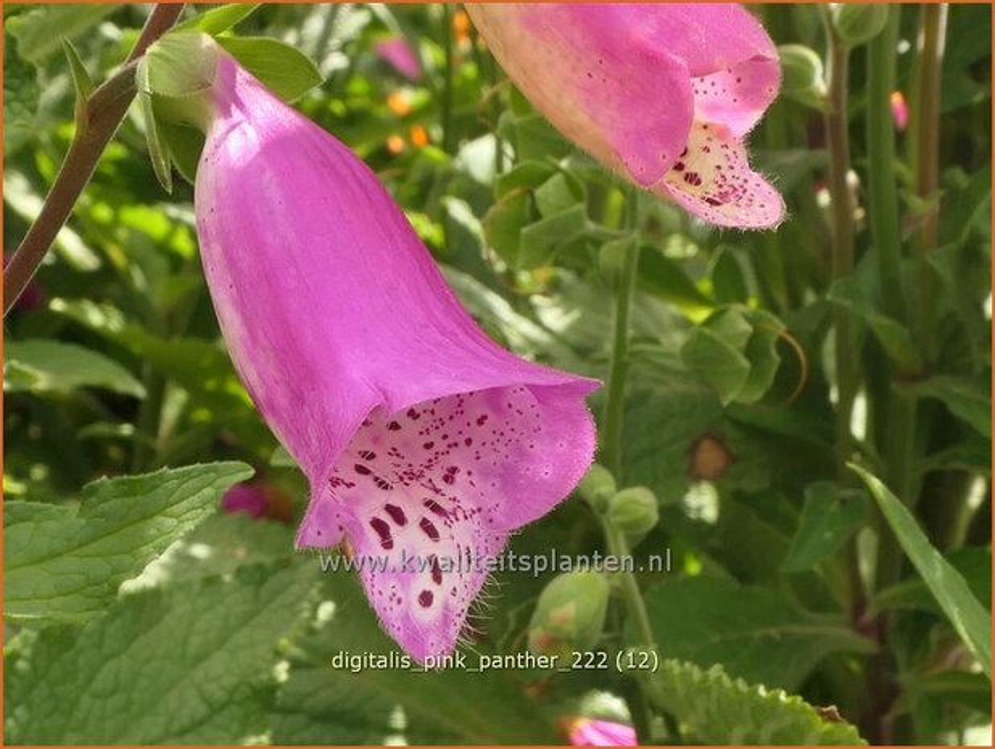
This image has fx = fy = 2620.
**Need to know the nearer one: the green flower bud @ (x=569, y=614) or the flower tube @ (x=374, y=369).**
The flower tube.

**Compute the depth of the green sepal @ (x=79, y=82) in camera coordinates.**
Roughly 0.207 m.

